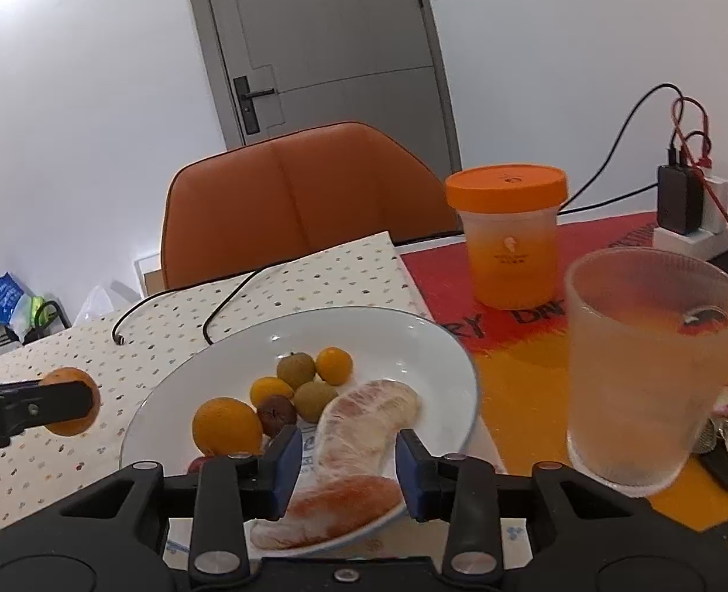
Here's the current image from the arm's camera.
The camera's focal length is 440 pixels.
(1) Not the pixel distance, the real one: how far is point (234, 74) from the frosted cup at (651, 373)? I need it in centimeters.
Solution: Somewhere around 170.4cm.
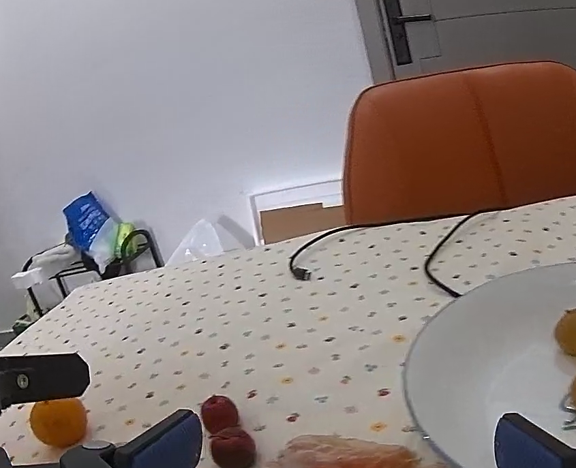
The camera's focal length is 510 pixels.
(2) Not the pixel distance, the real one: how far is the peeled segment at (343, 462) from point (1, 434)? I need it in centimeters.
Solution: Somewhere around 30.9cm.
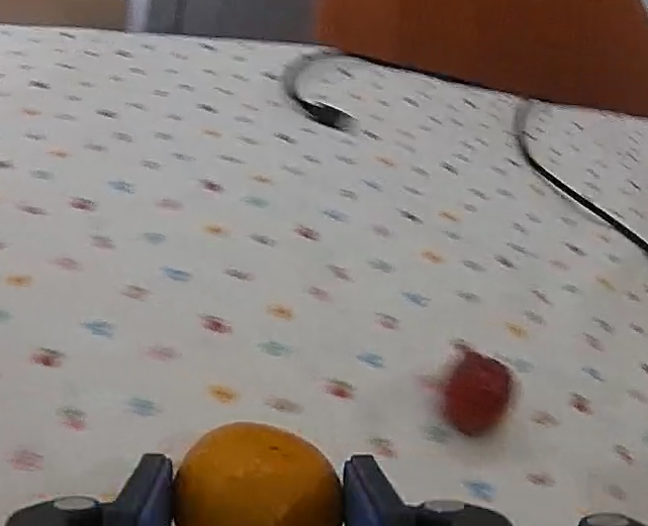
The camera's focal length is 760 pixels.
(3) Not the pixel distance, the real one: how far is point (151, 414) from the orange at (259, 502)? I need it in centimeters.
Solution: Somewhere around 8.0cm.
